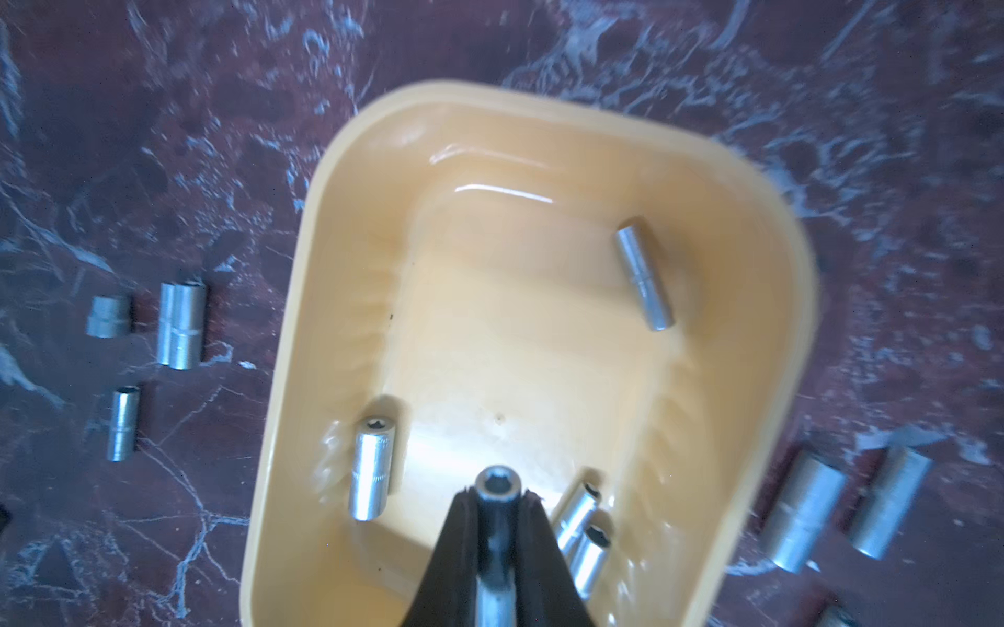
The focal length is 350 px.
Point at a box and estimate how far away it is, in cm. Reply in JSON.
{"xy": [304, 272], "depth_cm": 12.9}
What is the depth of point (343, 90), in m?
0.187
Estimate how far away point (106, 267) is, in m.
0.227
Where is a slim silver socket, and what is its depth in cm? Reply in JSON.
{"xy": [497, 482], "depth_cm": 8.7}
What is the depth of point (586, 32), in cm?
16.3
